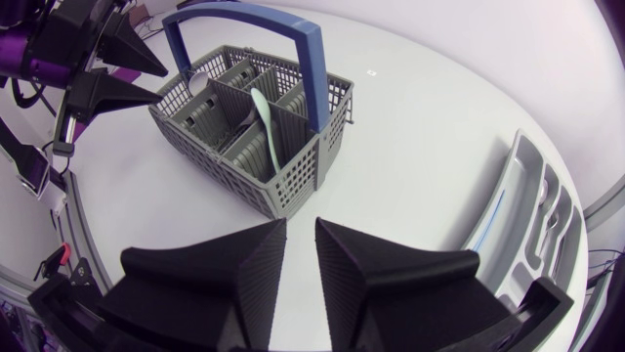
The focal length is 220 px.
the depth at the surface at x=341, y=124?
(1) 97.1 centimetres
(2) 12.2 centimetres
(3) 24.4 centimetres
(4) 48.6 centimetres
3

How far off is the surface at x=310, y=14 from the surface at x=207, y=306?
(1) 80.6 centimetres
(2) 388.1 centimetres
(3) 176.9 centimetres
(4) 36.7 centimetres
1

Estimate the distance that separates the surface at x=321, y=339 and the surface at x=230, y=88.
(1) 29.9 centimetres
(2) 48.0 centimetres
(3) 76.9 centimetres
1

Which of the surface at x=435, y=145 and the surface at x=321, y=339 is the camera farther from?
(1) the surface at x=321, y=339
(2) the surface at x=435, y=145
2

Which one is farther, camera-wise: the surface at x=207, y=306 or the surface at x=310, y=14?
(1) the surface at x=310, y=14
(2) the surface at x=207, y=306
1

I want to know how far the surface at x=321, y=111 is from the camera.
(1) 17.0 centimetres
(2) 91.3 centimetres
(3) 29.7 centimetres
(4) 52.1 centimetres
1

